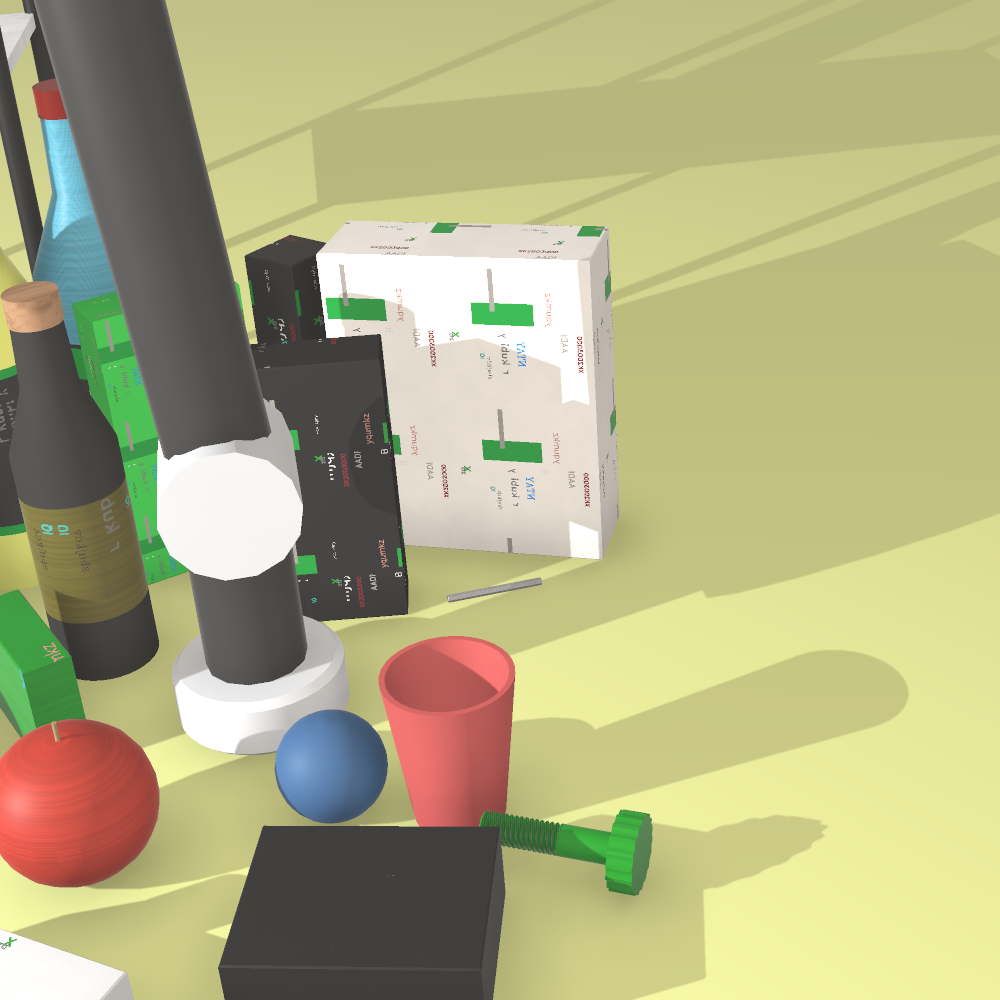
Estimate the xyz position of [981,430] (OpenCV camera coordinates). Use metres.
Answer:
(0.338, -0.049, 1.160)

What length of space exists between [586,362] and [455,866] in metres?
0.35

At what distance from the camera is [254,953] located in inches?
27.68

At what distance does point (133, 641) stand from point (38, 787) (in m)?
0.20

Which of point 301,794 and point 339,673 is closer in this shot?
point 301,794

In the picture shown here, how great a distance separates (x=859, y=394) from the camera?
1.22 meters

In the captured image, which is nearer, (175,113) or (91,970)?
(91,970)

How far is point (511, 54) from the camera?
2160 millimetres

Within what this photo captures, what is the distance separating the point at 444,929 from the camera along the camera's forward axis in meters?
0.71

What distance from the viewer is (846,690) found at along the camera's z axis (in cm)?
90.6

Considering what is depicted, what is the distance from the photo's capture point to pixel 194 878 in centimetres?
80.9

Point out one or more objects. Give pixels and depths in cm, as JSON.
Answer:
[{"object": "box", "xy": [34, 669], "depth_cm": 85.4}, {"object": "ball", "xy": [331, 766], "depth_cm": 80.5}]

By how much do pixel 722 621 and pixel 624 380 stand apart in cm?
34.1

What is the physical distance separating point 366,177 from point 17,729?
96.4 cm

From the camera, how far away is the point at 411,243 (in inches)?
38.98

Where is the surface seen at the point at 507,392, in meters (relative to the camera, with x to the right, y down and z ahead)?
(0.005, -0.065, 1.000)

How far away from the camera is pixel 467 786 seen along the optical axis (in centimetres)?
79.9

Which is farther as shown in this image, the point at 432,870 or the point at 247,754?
the point at 247,754
